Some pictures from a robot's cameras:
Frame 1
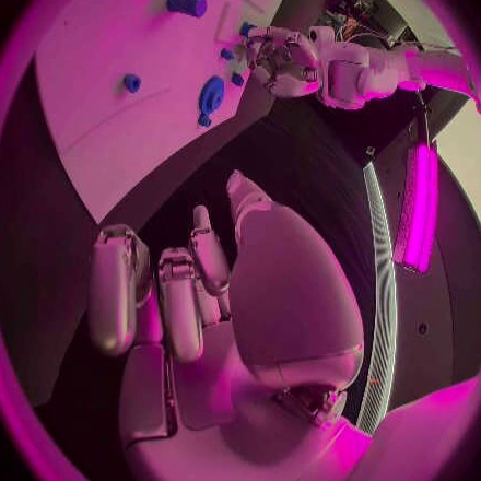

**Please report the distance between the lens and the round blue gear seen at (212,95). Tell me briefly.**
Depth: 21.1 centimeters.

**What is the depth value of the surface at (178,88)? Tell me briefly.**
The surface at (178,88) sits about 15.4 centimeters away.

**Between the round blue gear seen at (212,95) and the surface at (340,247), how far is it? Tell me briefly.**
Best guess: 135.7 centimeters.

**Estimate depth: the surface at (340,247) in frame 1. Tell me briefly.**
I'd say 114.3 centimeters.

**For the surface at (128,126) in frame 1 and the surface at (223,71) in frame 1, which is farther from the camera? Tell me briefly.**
The more distant is the surface at (223,71) in frame 1.

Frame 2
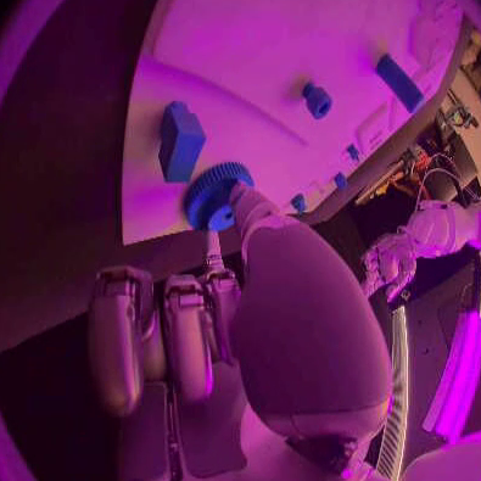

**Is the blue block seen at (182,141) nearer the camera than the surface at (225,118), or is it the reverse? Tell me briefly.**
I'd say the blue block seen at (182,141).

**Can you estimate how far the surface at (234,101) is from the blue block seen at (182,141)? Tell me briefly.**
Somewhere around 4.2 centimeters.

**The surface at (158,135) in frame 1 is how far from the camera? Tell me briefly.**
18.2 centimeters from the camera.

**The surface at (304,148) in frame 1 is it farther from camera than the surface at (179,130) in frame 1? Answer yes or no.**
yes

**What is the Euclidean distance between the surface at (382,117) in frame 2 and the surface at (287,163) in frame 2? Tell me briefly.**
Roughly 15.2 centimeters.

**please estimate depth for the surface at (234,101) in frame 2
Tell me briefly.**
Looks like 8.0 centimeters.

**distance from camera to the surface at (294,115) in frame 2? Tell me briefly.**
9.3 centimeters from the camera.

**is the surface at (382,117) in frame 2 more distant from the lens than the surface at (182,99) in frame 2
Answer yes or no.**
yes

